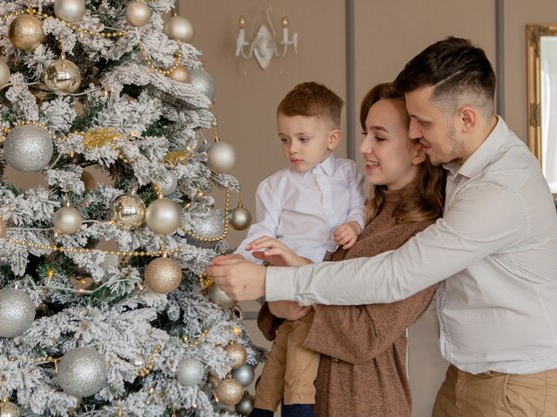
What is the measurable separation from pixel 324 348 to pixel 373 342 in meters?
0.13

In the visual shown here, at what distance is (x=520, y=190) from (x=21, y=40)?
114 centimetres

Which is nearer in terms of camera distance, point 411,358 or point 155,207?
point 155,207

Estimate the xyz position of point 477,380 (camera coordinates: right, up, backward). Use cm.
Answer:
(49, -42, -198)

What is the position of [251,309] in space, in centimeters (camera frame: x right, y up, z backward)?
(-17, -65, -521)

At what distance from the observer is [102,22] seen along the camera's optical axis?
180cm

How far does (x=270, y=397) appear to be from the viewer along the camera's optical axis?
7.03 ft

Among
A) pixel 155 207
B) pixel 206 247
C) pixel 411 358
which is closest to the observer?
pixel 155 207

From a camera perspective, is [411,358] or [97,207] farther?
[411,358]

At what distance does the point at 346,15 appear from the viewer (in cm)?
528

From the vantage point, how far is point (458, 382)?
80.6 inches

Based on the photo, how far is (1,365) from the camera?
5.36 ft

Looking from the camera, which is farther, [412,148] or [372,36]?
[372,36]

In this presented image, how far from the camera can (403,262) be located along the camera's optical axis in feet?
6.07

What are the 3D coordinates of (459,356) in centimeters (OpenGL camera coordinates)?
(45, -37, -201)

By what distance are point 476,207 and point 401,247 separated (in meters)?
0.20

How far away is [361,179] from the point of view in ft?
7.84

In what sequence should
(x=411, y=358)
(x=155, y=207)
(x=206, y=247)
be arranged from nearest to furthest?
1. (x=155, y=207)
2. (x=206, y=247)
3. (x=411, y=358)

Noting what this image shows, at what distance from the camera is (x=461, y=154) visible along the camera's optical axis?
198cm

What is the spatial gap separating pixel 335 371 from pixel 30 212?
33.1 inches

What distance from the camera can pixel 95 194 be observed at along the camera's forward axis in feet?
5.76

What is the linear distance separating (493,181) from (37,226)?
40.2 inches

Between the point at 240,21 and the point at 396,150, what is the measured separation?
3.25 meters
